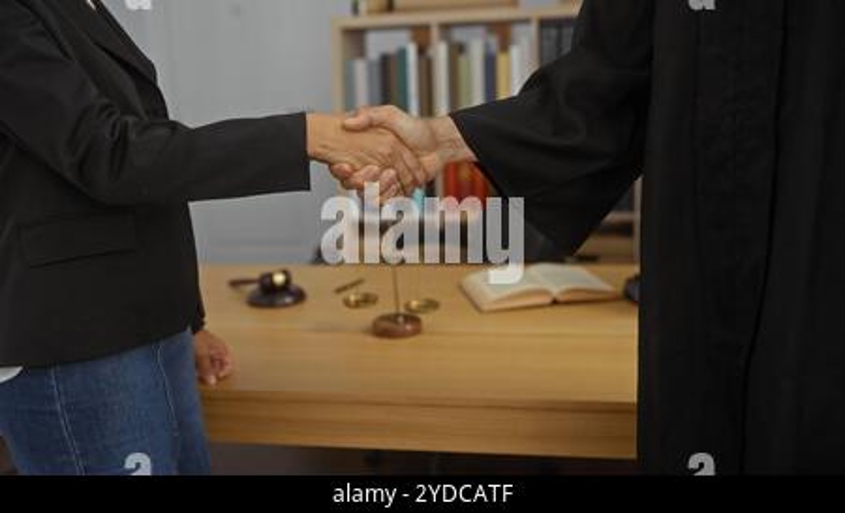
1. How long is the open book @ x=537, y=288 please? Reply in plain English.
Lengthwise, the open book @ x=537, y=288 comes in at around 0.38 m.
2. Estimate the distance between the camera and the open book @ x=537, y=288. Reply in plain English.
Seen from the camera, the open book @ x=537, y=288 lies at a depth of 3.10 m.
